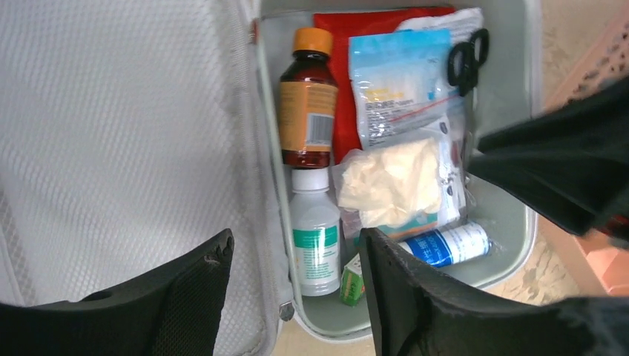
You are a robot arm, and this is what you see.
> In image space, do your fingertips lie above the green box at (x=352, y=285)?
Yes.
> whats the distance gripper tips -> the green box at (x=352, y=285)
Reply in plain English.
That's about 11.9 centimeters.
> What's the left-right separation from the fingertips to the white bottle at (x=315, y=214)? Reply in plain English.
For the white bottle at (x=315, y=214): 0.5 centimeters to the right.
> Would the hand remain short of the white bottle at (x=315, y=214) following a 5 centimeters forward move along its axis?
Yes
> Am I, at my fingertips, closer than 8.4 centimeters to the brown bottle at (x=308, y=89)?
No
